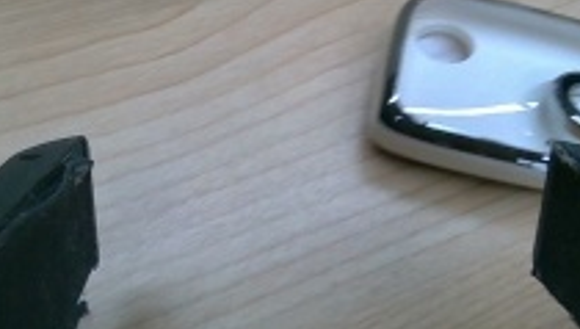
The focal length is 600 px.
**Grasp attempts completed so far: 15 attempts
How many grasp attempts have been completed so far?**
15 attempts

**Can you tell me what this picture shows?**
A shiny white, fob-like object with rounded corners and a hole near one corner lies on a light wooden surface, with dark gripper fingers at the left and right edges.

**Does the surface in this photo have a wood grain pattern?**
Yes, wood grain lines run across the pale surface.

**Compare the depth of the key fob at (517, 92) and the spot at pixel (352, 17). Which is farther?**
the spot at pixel (352, 17)

